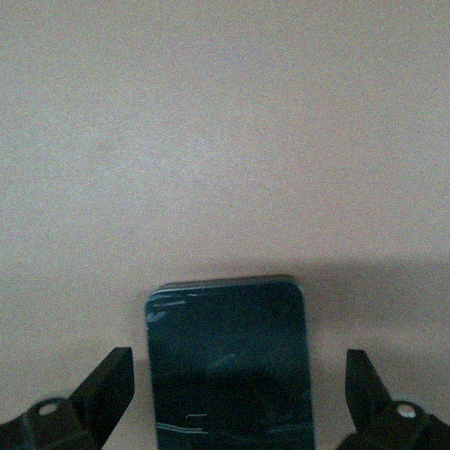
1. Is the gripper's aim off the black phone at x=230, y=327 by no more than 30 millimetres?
yes
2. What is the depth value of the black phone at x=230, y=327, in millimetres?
165
